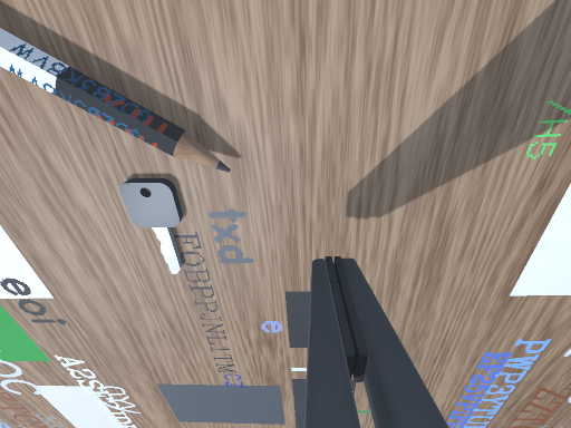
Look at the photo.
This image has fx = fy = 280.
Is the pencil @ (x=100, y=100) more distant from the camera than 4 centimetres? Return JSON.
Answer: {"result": true}
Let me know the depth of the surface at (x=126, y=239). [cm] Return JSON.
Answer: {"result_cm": 11.7}
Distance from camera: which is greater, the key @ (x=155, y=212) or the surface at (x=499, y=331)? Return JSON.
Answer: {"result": "surface at (x=499, y=331)"}
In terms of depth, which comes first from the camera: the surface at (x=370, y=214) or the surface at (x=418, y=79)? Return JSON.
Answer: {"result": "surface at (x=418, y=79)"}
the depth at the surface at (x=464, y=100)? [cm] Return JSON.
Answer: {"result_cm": 8.3}
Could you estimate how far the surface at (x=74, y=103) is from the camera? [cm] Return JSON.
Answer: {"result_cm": 7.9}
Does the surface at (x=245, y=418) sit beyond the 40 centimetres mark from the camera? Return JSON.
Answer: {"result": false}
